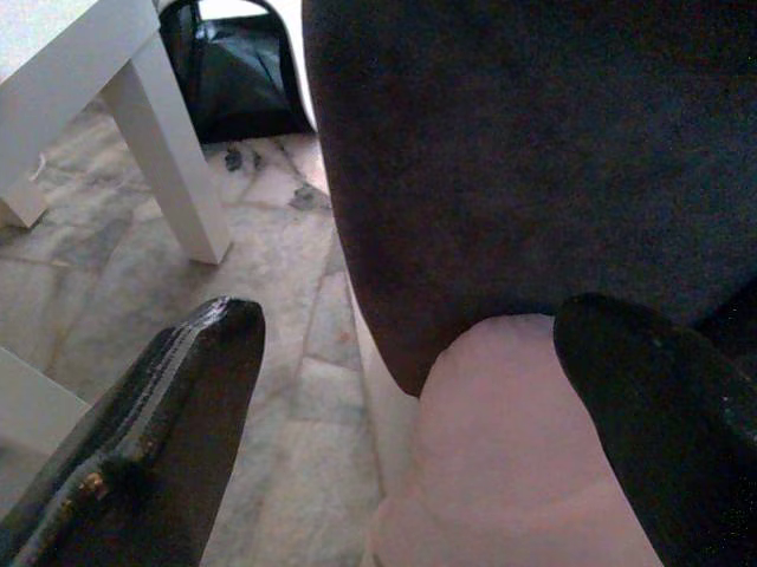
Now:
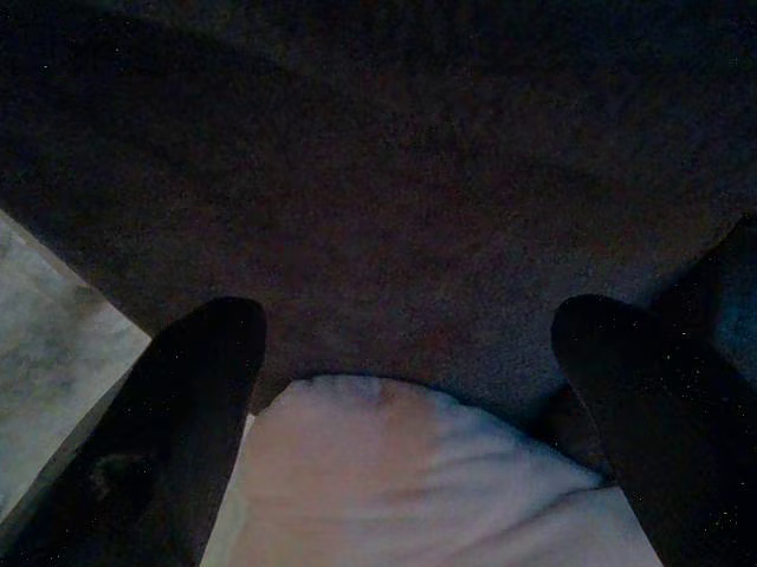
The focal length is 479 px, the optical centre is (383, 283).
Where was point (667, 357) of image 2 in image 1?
on the gripper
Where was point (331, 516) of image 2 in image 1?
[531, 423]
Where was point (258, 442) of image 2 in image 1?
[467, 365]
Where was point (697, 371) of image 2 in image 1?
on the gripper
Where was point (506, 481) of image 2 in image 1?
hidden
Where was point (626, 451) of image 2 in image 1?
on the gripper
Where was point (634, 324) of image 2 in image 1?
on the gripper
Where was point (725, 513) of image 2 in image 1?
on the gripper
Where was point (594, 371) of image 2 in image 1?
on the gripper
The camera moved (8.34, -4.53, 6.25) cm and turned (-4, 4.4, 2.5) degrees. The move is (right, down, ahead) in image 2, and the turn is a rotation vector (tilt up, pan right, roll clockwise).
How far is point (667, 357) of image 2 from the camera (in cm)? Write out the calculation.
Same point in image 1: it moves with the camera, so can't triangulate
Estimated depth ≈ 7.0 cm
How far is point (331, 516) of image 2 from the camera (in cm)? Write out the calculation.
Same point in image 1: (531, 423)
Lens distortion: small
With the camera's turn undone = (531, 423) rotated by (4, -4.4, -2.5) degrees = (494, 379)
Parallax in x = 494 - 331 = 163 px
Pixels from centre = 494 - 383 = 111 px
Depth = (focal length × move right - pixels from centre × move ahead) / parallax = (479 × 8.34 - 111 × 6.25) / 163 = (3994.86 - 693.75) / 163 = 3301.11 / 163 = 20.3 cm
